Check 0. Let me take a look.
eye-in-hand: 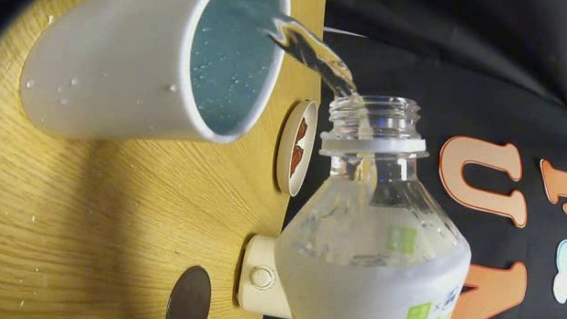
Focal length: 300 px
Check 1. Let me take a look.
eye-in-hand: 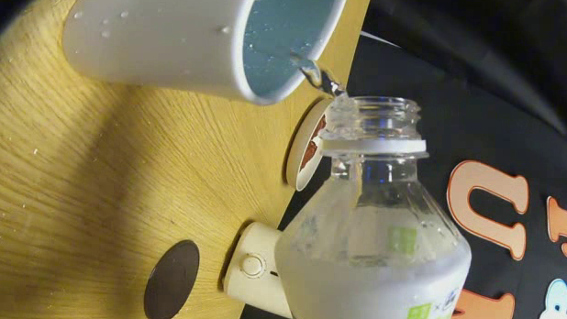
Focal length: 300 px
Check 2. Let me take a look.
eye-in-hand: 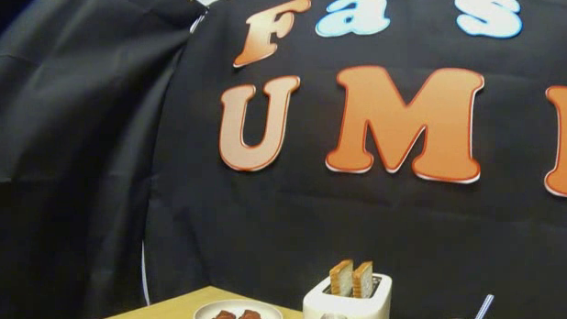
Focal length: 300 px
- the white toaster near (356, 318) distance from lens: 0.332 metres
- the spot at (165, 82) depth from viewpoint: 1.198 metres
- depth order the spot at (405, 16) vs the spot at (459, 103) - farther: the spot at (405, 16)
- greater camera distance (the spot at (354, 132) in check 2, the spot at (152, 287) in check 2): the spot at (152, 287) in check 2
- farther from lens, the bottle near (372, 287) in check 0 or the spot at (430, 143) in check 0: the spot at (430, 143) in check 0
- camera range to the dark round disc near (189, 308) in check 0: 0.247 metres
